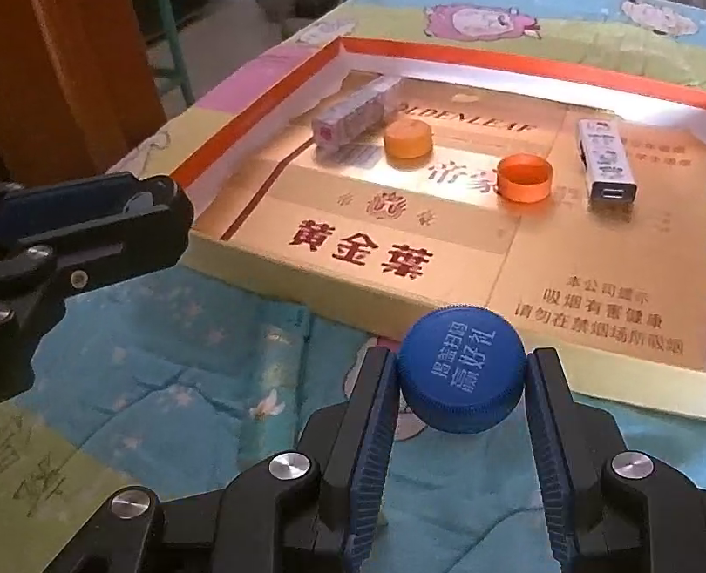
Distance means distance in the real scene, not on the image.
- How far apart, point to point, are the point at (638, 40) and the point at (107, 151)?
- 470 mm
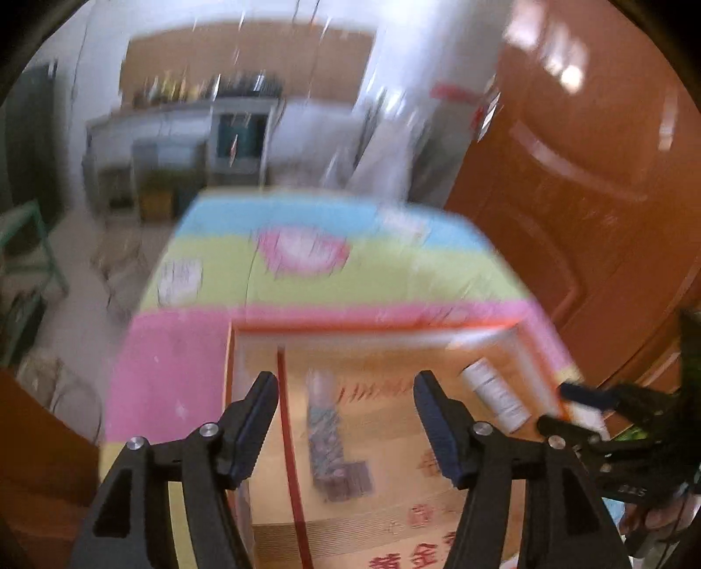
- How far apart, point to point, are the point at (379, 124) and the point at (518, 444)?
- 1574 mm
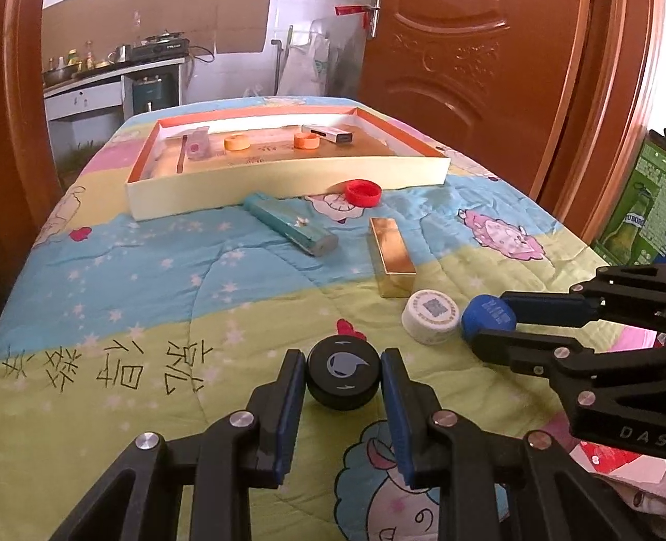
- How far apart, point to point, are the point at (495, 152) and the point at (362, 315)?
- 666 mm
